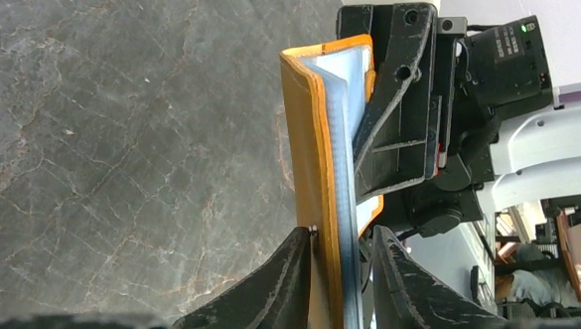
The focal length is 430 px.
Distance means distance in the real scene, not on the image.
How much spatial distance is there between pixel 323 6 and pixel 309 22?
0.197ft

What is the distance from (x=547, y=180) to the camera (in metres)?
0.37

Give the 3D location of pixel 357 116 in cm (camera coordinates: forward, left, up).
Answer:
(21.0, -3.3, 2.3)

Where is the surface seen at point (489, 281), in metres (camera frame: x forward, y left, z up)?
(0.894, -0.440, -0.260)

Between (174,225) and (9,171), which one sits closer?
(9,171)

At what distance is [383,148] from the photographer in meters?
0.22

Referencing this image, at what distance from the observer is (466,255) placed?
2.650 feet

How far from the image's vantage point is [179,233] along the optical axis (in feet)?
1.00

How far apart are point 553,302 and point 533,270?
0.35m

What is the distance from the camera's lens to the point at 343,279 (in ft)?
0.41

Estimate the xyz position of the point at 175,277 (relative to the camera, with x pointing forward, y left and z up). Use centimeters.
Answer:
(29.5, 7.6, -7.6)

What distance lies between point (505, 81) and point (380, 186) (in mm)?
139

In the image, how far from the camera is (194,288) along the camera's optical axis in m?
0.30

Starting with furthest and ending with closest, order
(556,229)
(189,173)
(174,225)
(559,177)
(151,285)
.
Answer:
(556,229) > (559,177) > (189,173) > (174,225) > (151,285)

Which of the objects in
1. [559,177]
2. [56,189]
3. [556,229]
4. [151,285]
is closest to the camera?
[56,189]

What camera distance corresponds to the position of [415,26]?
0.756 feet

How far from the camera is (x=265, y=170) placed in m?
0.40

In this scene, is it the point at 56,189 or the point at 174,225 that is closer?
the point at 56,189

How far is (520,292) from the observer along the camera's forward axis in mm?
3078

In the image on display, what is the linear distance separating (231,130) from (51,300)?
187mm

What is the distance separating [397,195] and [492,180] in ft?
0.36

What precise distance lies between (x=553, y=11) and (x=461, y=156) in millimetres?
393

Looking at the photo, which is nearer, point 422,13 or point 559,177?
point 422,13
